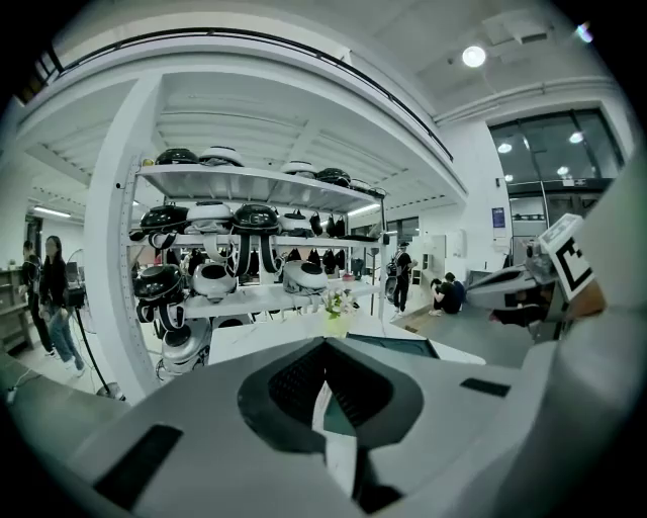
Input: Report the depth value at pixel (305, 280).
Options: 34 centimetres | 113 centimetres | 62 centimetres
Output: 113 centimetres
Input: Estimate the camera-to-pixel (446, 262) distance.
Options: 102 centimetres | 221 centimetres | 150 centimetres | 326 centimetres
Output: 326 centimetres
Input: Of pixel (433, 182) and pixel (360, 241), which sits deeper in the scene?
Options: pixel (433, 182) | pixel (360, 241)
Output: pixel (433, 182)
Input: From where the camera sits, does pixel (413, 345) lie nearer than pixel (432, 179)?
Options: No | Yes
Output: Yes
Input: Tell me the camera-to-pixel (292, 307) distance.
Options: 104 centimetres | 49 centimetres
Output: 104 centimetres
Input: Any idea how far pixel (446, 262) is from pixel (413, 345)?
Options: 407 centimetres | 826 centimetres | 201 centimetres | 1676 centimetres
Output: 407 centimetres
